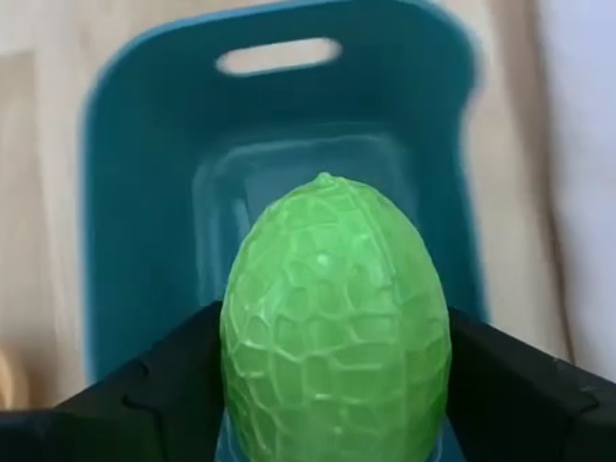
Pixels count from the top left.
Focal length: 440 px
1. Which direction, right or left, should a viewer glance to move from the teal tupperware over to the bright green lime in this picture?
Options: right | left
right
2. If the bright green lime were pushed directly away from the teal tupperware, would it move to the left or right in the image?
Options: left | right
right
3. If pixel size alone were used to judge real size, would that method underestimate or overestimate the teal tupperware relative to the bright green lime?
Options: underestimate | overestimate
underestimate
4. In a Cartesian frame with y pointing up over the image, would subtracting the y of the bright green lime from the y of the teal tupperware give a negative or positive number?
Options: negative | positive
positive
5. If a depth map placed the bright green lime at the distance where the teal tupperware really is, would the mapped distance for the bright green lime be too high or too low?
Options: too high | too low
too high
